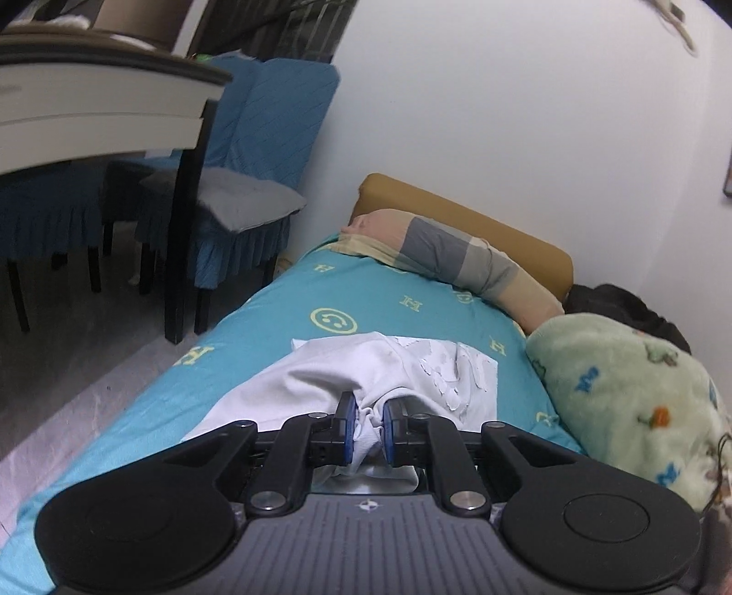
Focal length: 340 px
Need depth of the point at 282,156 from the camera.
around 105.4 cm
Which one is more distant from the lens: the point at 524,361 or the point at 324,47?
the point at 324,47
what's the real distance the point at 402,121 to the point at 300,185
around 48.0 cm
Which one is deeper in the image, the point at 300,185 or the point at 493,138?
the point at 300,185
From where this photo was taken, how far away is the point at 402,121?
around 112.2 cm
